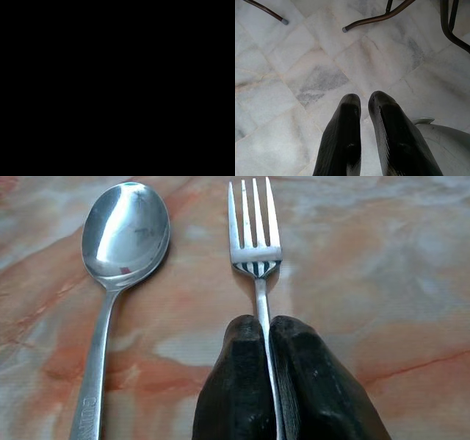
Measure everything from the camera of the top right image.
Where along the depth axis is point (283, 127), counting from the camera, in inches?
27.3 in.
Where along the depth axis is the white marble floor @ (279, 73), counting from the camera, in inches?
29.3 in.
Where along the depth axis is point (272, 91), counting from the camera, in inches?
28.8 in.
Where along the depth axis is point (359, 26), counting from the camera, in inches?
29.6 in.
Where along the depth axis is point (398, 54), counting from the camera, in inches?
27.8 in.
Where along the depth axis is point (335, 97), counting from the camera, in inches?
27.3 in.
